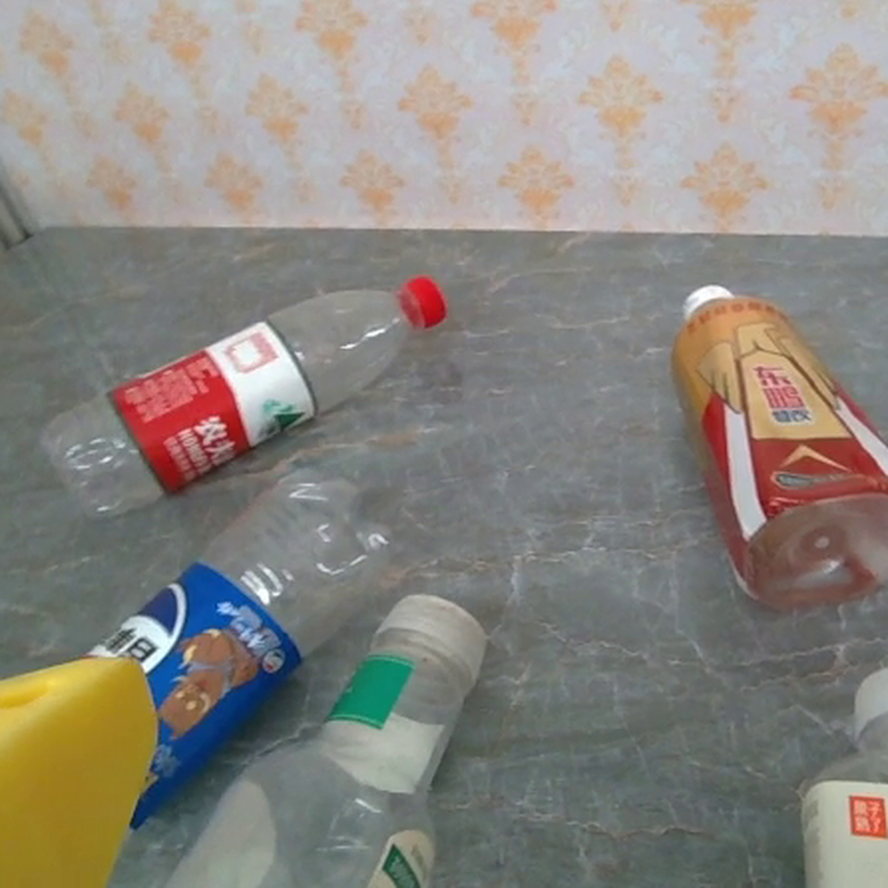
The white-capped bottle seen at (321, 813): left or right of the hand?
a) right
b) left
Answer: b
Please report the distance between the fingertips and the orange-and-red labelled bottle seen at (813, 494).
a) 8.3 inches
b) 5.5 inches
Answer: a
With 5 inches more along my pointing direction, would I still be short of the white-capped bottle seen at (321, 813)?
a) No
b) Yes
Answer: a
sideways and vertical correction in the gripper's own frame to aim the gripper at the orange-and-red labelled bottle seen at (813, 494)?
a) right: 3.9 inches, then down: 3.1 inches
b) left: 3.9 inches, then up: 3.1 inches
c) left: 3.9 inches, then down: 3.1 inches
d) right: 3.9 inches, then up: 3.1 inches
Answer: a
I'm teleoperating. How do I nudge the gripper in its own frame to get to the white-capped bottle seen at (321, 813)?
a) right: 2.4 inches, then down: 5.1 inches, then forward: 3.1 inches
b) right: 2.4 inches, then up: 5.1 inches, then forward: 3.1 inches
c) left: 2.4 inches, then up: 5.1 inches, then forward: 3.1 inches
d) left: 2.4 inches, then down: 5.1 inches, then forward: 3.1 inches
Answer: d
